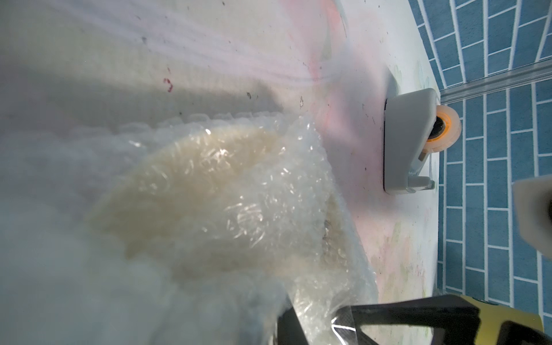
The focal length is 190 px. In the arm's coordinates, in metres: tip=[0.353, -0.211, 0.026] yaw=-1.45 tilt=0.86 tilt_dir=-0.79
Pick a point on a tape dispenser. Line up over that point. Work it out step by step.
Tape dispenser: pixel (406, 143)
Going straight down, the gripper lands at: (251, 277)
Offset right in the picture ≈ 0.204 m
Offset up in the picture ≈ 0.091 m
Picture right, in the arm's axes = (cos(yaw), sin(yaw)) = (cos(-1.45), sin(-1.45)) = (0.121, -0.993)
Picture up, in the arm's axes = (-sin(yaw), cos(yaw)) = (0.993, 0.121)
Move = offset right × picture right + offset up × picture up = 0.204 × (0.121, -0.993) + 0.091 × (0.993, 0.121) = (0.115, -0.192) m
New position = tip + move = (0.353, -0.211) + (0.115, -0.192) = (0.468, -0.403) m
Distance to move = √(0.115² + (-0.192)²) = 0.224 m
Lined up to begin with (within 0.02 m)? 0.224 ≥ 0.02, so no
